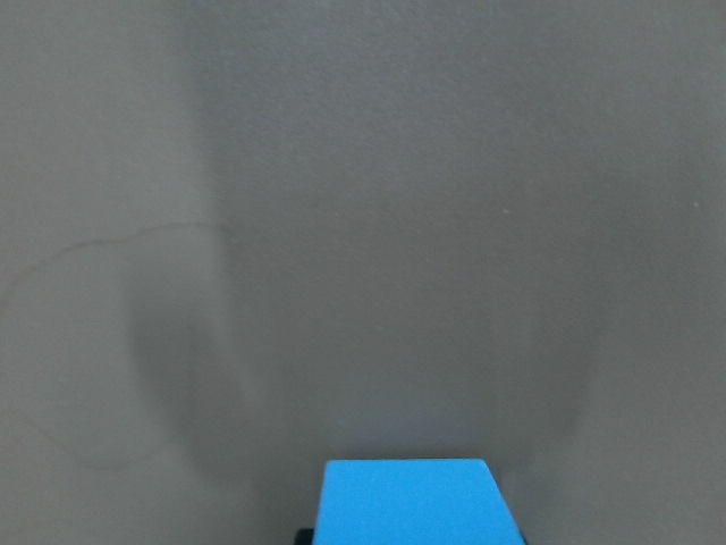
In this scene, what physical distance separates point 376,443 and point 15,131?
15.4 cm

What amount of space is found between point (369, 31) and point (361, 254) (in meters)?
0.069

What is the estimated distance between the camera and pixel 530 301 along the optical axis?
170 mm

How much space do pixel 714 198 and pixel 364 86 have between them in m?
0.117

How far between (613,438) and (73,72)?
211 millimetres

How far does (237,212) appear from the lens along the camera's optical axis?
0.552 feet

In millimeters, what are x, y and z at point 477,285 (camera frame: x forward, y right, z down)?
(170, 37, 5)

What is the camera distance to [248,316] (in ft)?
0.563

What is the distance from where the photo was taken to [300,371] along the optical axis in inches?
6.83

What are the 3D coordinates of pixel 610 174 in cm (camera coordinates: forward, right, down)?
(16.6, 7.8, -3.1)

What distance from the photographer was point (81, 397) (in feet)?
0.574

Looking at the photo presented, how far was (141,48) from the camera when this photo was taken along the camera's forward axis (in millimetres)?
163

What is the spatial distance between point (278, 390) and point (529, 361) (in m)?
0.083

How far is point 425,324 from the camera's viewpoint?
17.1cm

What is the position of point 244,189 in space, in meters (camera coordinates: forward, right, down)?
(0.167, -0.038, -0.026)

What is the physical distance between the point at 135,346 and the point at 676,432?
182 millimetres

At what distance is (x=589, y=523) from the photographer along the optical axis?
178mm

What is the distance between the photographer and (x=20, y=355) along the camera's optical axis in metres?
0.174
